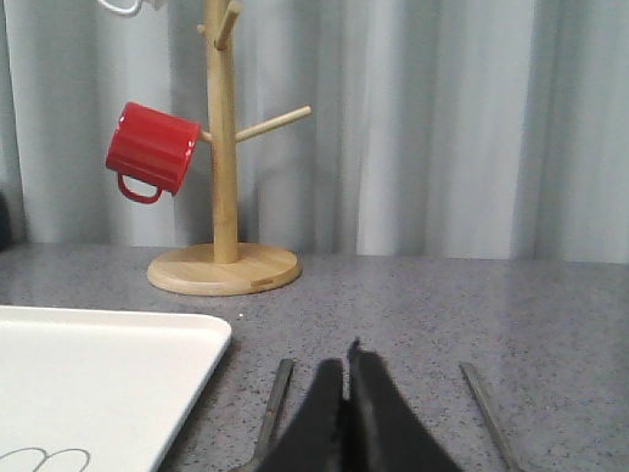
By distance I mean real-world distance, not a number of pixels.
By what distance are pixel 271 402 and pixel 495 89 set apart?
0.428 m

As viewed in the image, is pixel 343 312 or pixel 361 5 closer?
pixel 343 312

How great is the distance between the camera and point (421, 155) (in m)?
0.660

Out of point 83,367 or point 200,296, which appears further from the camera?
point 200,296

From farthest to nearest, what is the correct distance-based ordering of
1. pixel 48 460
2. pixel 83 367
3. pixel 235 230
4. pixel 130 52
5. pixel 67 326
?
1. pixel 130 52
2. pixel 235 230
3. pixel 67 326
4. pixel 83 367
5. pixel 48 460

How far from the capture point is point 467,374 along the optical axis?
0.397 meters

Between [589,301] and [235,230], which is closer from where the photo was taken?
[589,301]

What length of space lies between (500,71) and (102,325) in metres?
0.458

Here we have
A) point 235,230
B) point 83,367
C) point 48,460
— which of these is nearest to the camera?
point 48,460

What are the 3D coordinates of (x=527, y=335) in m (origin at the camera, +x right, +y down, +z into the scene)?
(0.168, 0.078, 0.467)

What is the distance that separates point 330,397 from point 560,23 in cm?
62.9

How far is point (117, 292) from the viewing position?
550 millimetres

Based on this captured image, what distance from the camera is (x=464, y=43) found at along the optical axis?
625 mm

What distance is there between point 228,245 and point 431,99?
0.268 metres

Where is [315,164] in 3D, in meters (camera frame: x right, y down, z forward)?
(0.001, -0.081, 0.678)

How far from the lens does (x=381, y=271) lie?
622 millimetres

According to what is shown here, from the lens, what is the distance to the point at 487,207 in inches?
26.11

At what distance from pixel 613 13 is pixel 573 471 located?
489 millimetres

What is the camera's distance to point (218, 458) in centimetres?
31.3

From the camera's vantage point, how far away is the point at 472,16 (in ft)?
2.024

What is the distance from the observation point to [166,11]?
635 mm

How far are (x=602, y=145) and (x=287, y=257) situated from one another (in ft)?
1.175

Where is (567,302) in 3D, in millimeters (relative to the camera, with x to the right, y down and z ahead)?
(230, 60, 539)
